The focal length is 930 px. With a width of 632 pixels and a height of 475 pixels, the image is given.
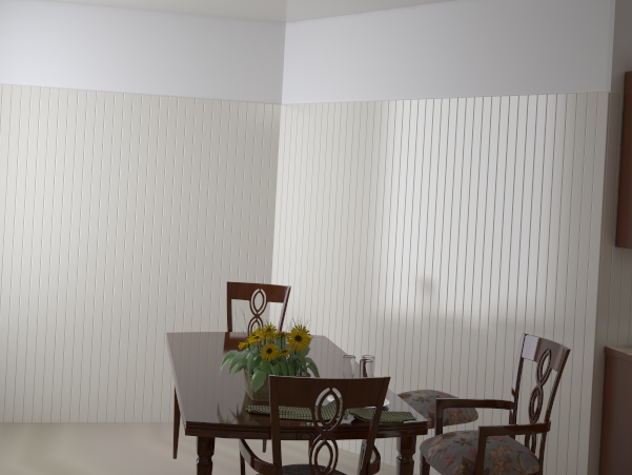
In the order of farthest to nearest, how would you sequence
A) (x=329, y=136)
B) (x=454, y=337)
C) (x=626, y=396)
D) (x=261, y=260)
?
(x=261, y=260) > (x=329, y=136) > (x=454, y=337) > (x=626, y=396)

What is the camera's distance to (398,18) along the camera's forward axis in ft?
16.4

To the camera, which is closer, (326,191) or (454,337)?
(454,337)

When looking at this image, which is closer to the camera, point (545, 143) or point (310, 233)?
point (545, 143)

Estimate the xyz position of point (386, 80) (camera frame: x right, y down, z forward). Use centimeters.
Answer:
(39, -86, 505)

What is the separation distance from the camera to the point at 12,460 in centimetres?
477

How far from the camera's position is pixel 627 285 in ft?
13.6

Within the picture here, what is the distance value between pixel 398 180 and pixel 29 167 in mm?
2146

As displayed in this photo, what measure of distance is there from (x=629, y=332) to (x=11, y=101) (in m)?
3.60

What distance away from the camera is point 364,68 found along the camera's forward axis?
5.17 metres

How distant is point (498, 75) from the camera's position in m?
4.52

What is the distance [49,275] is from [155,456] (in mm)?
1274

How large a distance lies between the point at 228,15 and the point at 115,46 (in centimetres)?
70

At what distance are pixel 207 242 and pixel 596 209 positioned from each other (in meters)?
2.44

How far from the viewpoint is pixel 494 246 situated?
14.8 ft

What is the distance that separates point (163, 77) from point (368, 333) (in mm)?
1947

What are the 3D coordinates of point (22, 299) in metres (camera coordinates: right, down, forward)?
(-1.70, 0.36, 5.46)

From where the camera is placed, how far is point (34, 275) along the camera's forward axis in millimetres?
5458

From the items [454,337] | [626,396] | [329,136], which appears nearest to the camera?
[626,396]

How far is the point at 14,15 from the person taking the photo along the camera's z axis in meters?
5.35

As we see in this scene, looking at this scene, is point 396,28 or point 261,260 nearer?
point 396,28

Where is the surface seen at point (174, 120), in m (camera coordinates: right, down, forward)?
(-0.85, -0.70, 5.56)

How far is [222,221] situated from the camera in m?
5.65
